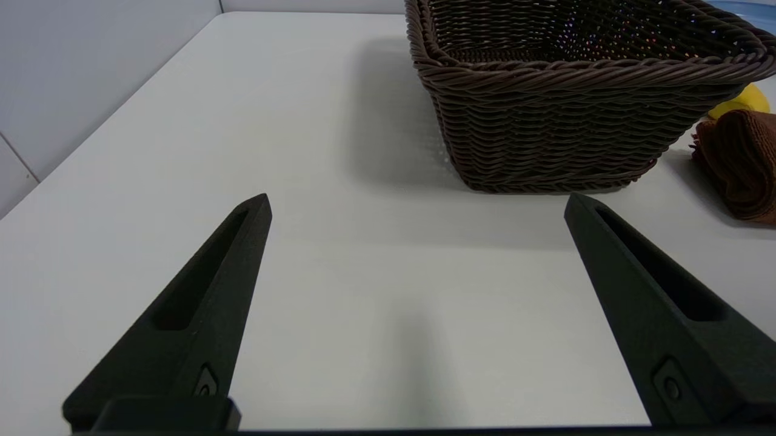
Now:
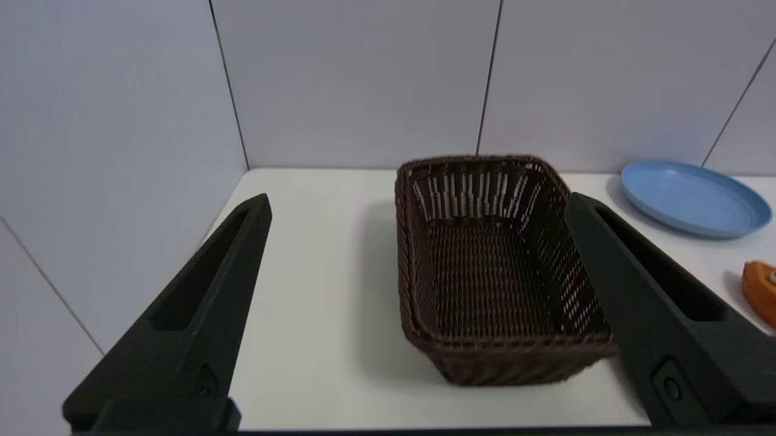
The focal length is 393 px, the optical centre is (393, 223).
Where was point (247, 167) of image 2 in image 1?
[221, 11]
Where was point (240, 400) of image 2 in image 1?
[194, 203]
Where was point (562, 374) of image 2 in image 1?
[630, 165]
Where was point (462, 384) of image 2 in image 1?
[491, 187]
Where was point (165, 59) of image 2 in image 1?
out of view
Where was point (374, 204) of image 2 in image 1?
[376, 40]
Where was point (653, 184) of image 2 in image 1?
hidden
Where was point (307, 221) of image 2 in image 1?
[292, 54]
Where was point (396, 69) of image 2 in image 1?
out of view
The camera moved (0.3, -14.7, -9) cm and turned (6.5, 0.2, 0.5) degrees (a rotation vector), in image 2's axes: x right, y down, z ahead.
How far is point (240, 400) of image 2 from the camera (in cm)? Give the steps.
Same point in image 1: (194, 203)
Lens distortion: small
With the camera's turn undone = (194, 203) rotated by (-6.5, -0.2, -0.5) degrees = (192, 249)
Parallax in y = 249 − 400 = -151 px
Pixels from centre = 249 − 223 = 26 px
Depth = (focal length × move down − pixels from centre × move ahead) ÷ parallax = (393 × (-14.7) − 26 × (-9)) ÷ (-151) = (-5777.1 − (-234)) ÷ (-151) = -5543.1 ÷ (-151) = 36.7 cm
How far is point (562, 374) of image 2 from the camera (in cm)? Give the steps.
Same point in image 1: (630, 165)
Lens distortion: small
With the camera's turn undone = (630, 165) rotated by (-6.5, -0.2, -0.5) degrees = (625, 208)
Parallax in y = 208 − 374 = -166 px
Pixels from centre = 208 − 223 = -15 px
Depth = (focal length × move down − pixels from centre × move ahead) ÷ parallax = (393 × (-14.7) − (-15) × (-9)) ÷ (-166) = (-5777.1 − 135) ÷ (-166) = -5912.1 ÷ (-166) = 35.6 cm
